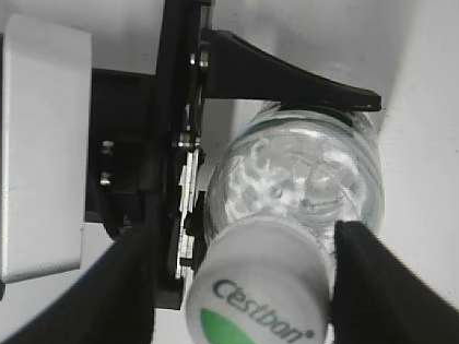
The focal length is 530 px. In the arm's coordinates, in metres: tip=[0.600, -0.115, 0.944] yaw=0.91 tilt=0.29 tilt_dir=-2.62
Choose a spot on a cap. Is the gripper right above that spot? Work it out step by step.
Cap: pixel (255, 317)
Going straight down, the gripper lands at: (243, 267)
Error right in the picture ≈ 0.006 m
Error up in the picture ≈ -0.004 m
Picture right, in the arm's axes = (cos(yaw), sin(yaw)) = (cos(0.91), sin(0.91)) = (0.614, 0.790)
Picture up, in the arm's axes = (-sin(yaw), cos(yaw)) = (-0.790, 0.614)
Move = error right × picture right + error up × picture up = 0.006 × (0.614, 0.790) + (-0.004) × (-0.790, 0.614) = (0.007, 0.002) m
New position = tip + move = (0.600, -0.115) + (0.007, 0.002) = (0.607, -0.113) m
Distance to move = √(0.007² + 0.002²) = 0.007 m
Lined up (within 0.02 m)? 0.007 < 0.02, so yes
